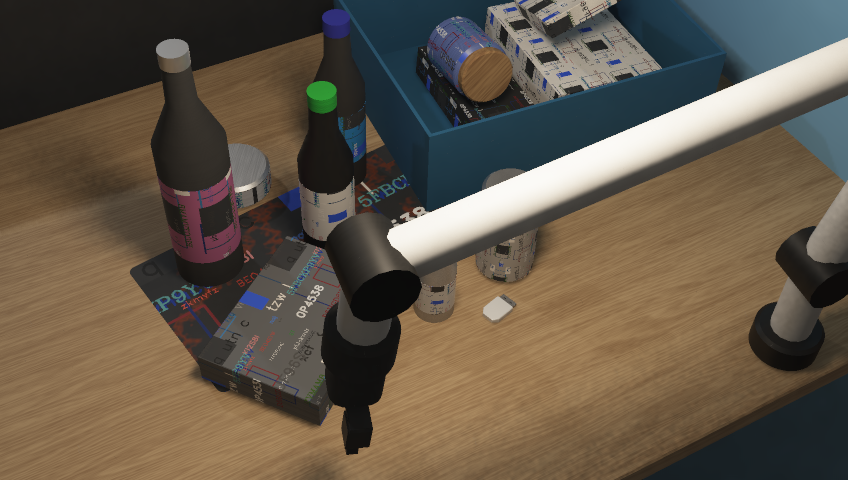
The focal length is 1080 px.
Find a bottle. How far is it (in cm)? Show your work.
Pixel: (324, 168)
Endpoints: (298, 165), (353, 163)
Span in pixels = √((353 - 298)² + (165 - 163)²) = 55 px
Real span ≈ 5.8 cm
Distance from the camera = focal length · real span / span in pixels = 1080 · 5.8 / 55 = 113.9 cm
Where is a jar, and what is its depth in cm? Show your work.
Pixel: (469, 59)
Endpoints: (437, 27), (502, 92)
Span in pixels = √((502 - 437)² + (92 - 27)²) = 92 px
Real span ≈ 12.0 cm
Distance from the camera = focal length · real span / span in pixels = 1080 · 12.0 / 92 = 140.9 cm
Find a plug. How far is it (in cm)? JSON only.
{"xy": [498, 308], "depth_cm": 118.6}
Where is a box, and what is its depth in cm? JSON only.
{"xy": [279, 334], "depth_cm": 111.6}
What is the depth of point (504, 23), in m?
1.429
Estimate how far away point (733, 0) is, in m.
1.414
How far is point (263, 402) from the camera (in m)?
1.102
